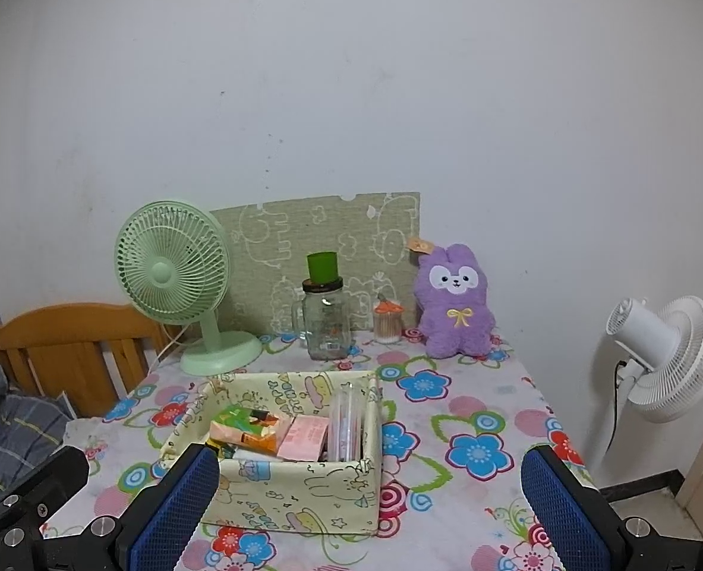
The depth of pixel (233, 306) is 792 millimetres.
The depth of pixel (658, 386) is 519 millimetres.
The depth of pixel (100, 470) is 367 millimetres.
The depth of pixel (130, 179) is 728 millimetres.
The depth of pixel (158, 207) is 514 millimetres.
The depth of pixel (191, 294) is 554 millimetres.
